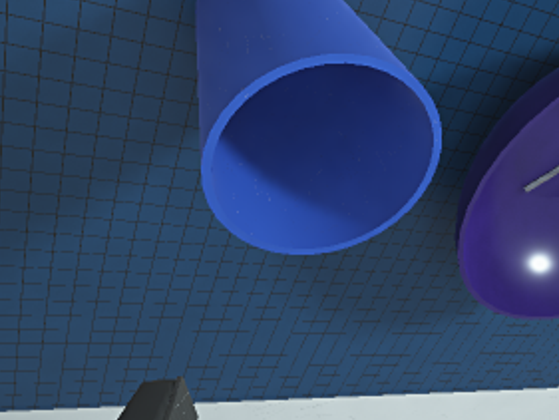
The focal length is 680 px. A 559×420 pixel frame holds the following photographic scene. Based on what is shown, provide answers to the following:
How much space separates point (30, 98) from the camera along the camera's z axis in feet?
1.01

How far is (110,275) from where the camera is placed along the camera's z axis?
38.0cm

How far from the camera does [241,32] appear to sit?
227 mm

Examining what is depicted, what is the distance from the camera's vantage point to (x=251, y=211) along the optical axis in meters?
0.25

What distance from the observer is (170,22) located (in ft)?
0.97

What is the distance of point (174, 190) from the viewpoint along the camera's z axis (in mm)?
351

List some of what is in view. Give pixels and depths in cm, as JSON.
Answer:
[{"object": "cup", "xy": [309, 124], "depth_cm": 29.1}]

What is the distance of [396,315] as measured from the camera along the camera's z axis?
18.01 inches
